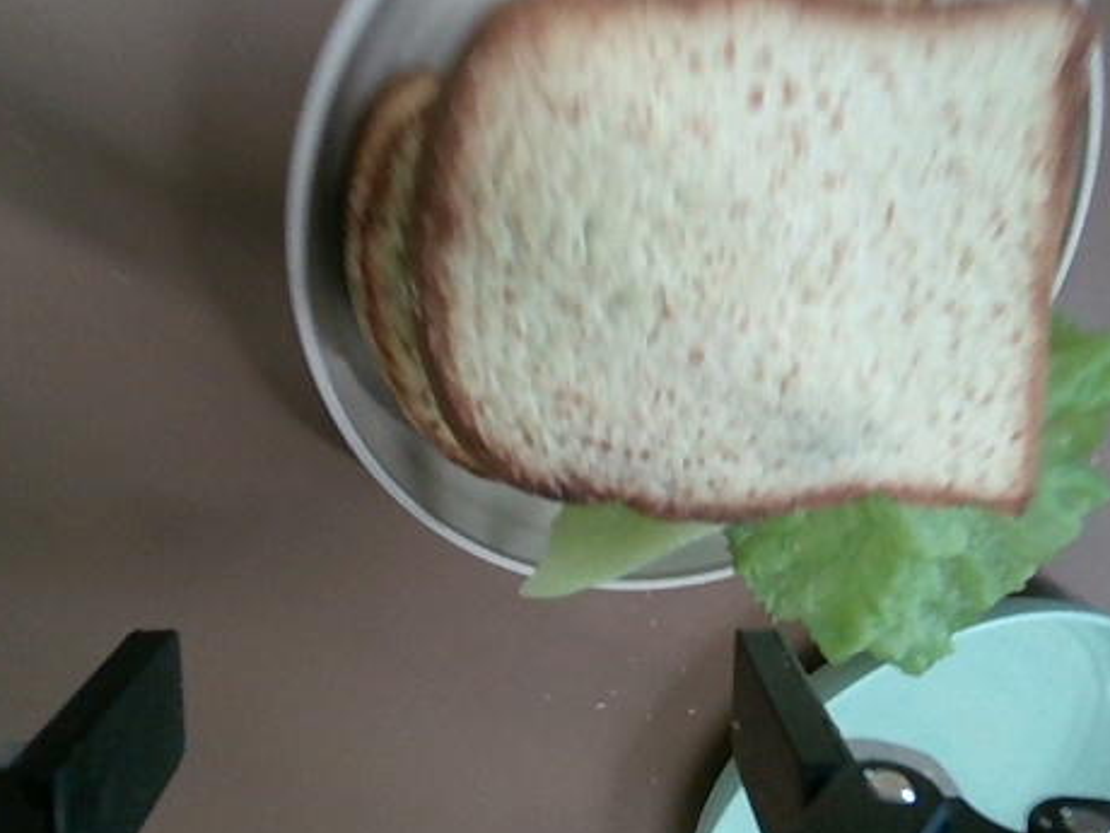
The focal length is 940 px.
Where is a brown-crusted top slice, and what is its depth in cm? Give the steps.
Location: (754, 264)
Opposite edges: (419, 232), (1050, 269)
Span in pixels = sqrt((1050 - 419)^2 + (269 - 232)^2) = 632 px
True span: about 10.5 cm
Distance from the camera = focal length * true span / span in pixels = 940 * 10.5 / 632 = 15.6 cm
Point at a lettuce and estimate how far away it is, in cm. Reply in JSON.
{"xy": [922, 554], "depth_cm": 18.4}
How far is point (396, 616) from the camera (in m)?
0.272
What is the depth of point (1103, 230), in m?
0.285
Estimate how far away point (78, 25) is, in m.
0.190
